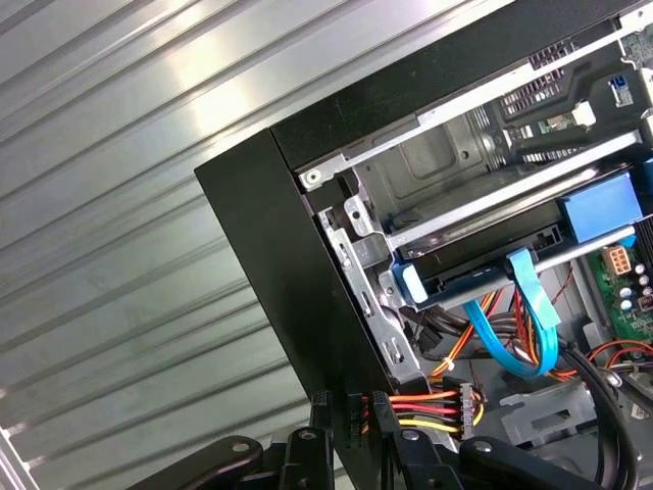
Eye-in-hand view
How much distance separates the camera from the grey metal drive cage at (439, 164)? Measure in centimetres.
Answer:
The grey metal drive cage at (439, 164) is at a depth of 31.5 centimetres.
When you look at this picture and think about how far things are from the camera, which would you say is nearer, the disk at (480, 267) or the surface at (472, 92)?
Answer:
From the camera's viewpoint, the closer of the disk at (480, 267) and the surface at (472, 92) is the surface at (472, 92).
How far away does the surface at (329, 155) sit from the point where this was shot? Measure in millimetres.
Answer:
The surface at (329, 155) lies at roughly 157 millimetres from the camera.
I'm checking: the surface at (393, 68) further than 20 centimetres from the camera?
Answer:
No.
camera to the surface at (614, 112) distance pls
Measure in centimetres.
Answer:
The camera is separated from the surface at (614, 112) by 17.3 centimetres.
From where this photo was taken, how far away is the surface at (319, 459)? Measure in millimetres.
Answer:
From the lens, the surface at (319, 459) is about 96 millimetres away.
